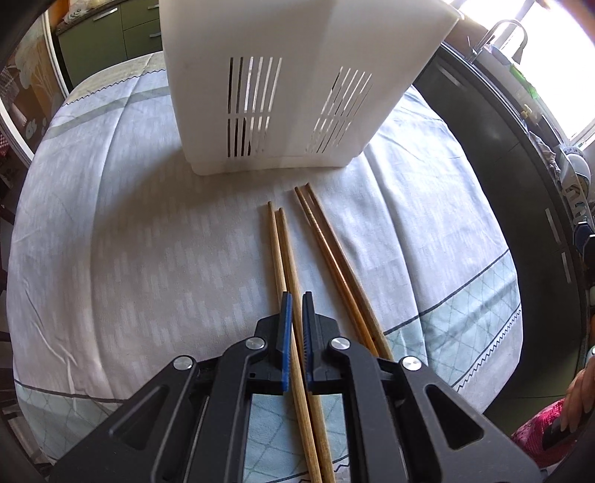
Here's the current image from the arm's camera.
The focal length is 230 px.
Let me know the depth of the cloth-covered counter near x=130, y=242. Round it.
=> roughly 13 cm
Quick check: how far is the cloth-covered counter near x=130, y=242 from the spot at pixel x=455, y=230? Round it.
=> roughly 29 cm
The spot at pixel x=138, y=200 vs the spot at pixel x=125, y=369, which is nearer the lens?
=> the spot at pixel x=125, y=369
From this vantage point, how far off is the spot at pixel x=455, y=230? Round it.
=> roughly 20 cm
Need the farther of the spot at pixel x=179, y=141 and the spot at pixel x=124, y=330 from the camera.
=> the spot at pixel x=179, y=141
Determine whether the spot at pixel x=214, y=172 is positioned farther from the camera than the spot at pixel x=441, y=190.
=> no
